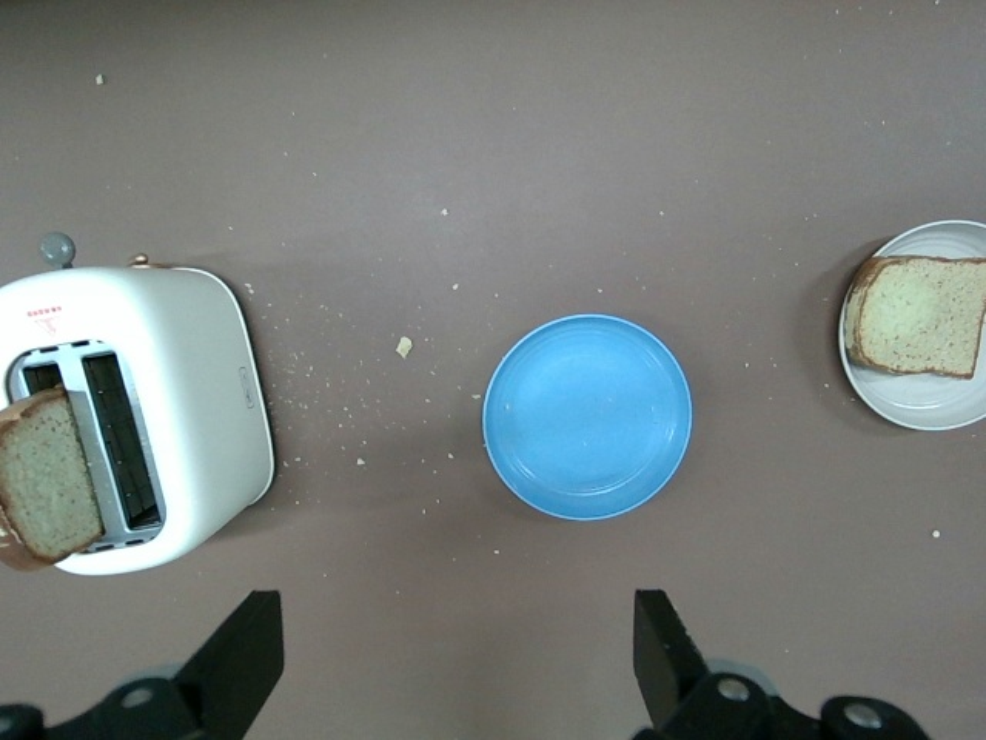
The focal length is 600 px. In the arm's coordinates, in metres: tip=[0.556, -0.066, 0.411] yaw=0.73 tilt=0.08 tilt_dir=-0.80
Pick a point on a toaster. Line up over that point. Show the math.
Toaster: at (145, 343)
Going straight down, the gripper lands at: (485, 369)
Gap right in the image ≈ -0.231 m
Gap up in the image ≈ 0.049 m
Image right, in the arm's axes = (cos(yaw), sin(yaw)) = (cos(0.73), sin(0.73)) = (0.745, 0.667)
Image up, in the arm's axes = (-sin(yaw), cos(yaw)) = (-0.667, 0.745)
Move = gap right × image right + gap up × image up = -0.231 × (0.745, 0.667) + 0.049 × (-0.667, 0.745) = (-0.205, -0.118) m
Goal = tip + move = (0.556, -0.066) + (-0.205, -0.118) = (0.351, -0.184) m
Length of the move = √((-0.205)² + (-0.118)²) = 0.237 m
Lined up to begin with (within 0.02 m)? 0.237 ≥ 0.02, so no
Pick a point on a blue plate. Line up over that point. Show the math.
Blue plate: at (587, 407)
Going straight down, the gripper lands at: (485, 369)
Gap right in the image ≈ 0.098 m
Gap up in the image ≈ -0.038 m
Image right, in the arm's axes = (cos(yaw), sin(yaw)) = (cos(0.73), sin(0.73)) = (0.745, 0.667)
Image up, in the arm's axes = (-sin(yaw), cos(yaw)) = (-0.667, 0.745)
Move = gap right × image right + gap up × image up = 0.098 × (0.745, 0.667) + (-0.038) × (-0.667, 0.745) = (0.098, 0.037) m
Goal = tip + move = (0.556, -0.066) + (0.098, 0.037) = (0.654, -0.029) m
Length of the move = √(0.098² + 0.037²) = 0.105 m
Lined up to begin with (within 0.02 m)? 0.105 ≥ 0.02, so no
